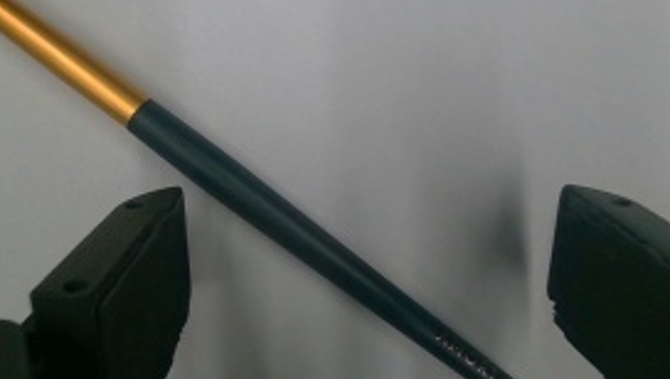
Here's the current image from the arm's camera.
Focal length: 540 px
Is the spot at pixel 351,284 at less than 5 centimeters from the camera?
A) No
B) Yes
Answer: A
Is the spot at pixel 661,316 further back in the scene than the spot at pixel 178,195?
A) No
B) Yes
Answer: A
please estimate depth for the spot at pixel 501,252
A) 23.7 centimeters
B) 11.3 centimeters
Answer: B
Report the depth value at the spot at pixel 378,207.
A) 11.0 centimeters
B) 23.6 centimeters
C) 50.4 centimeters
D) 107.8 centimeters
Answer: A
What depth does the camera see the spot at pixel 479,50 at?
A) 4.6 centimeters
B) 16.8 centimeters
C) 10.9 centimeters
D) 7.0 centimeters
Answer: C
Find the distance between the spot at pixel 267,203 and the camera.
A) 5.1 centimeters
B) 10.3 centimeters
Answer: B
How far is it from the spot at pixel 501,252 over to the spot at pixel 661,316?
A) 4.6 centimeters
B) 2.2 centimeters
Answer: A
